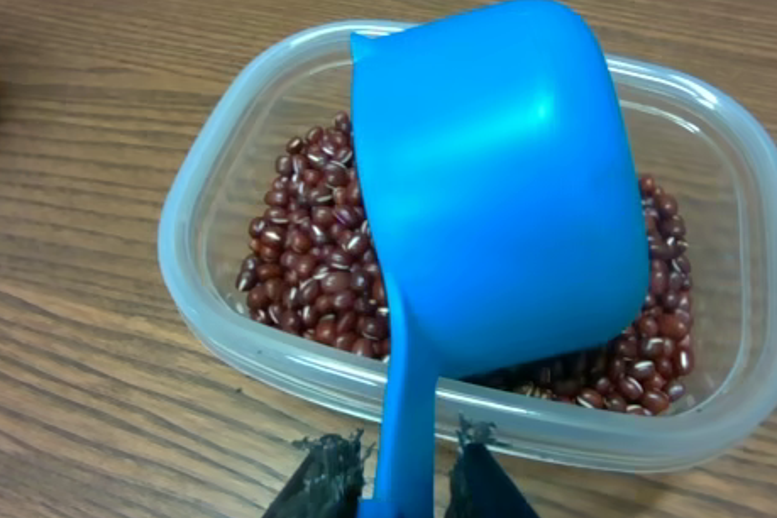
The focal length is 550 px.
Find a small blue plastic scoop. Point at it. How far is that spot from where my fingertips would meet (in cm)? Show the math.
Where the fingertips would meet: pixel (412, 464), depth ≈ 9.5 cm
Small blue plastic scoop: pixel (498, 175), depth ≈ 10.0 cm
Ahead = object depth − fingertip depth = 10.0 − 9.5 = 0.5 cm
Right of the fingertips ≈ 1.6 cm
Down from the fingertips ≈ -5.1 cm
Straight-line distance = √(ahead² + right² + down²) = √(0.5² + 1.6² + (-5.1)²) = 5.4 cm
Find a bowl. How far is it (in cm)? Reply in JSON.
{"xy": [701, 144], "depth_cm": 15.9}
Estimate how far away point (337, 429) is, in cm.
18.6
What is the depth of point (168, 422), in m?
0.19
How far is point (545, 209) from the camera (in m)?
0.10
